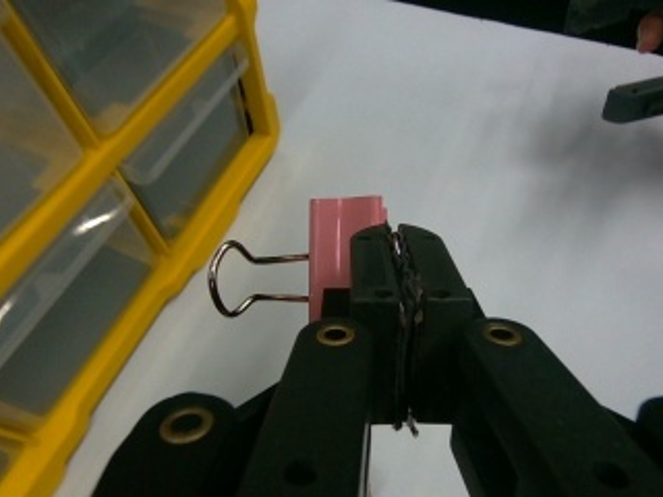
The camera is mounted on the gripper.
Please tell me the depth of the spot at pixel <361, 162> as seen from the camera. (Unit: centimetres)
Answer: Approximately 36.2 cm
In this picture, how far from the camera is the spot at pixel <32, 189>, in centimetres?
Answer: Approximately 19.0 cm
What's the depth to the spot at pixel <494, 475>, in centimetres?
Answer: Approximately 6.7 cm
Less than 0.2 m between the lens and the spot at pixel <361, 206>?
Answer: Yep
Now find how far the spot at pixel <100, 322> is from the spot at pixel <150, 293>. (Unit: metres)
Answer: Approximately 0.033 m
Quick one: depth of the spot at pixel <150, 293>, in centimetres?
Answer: Approximately 27.9 cm
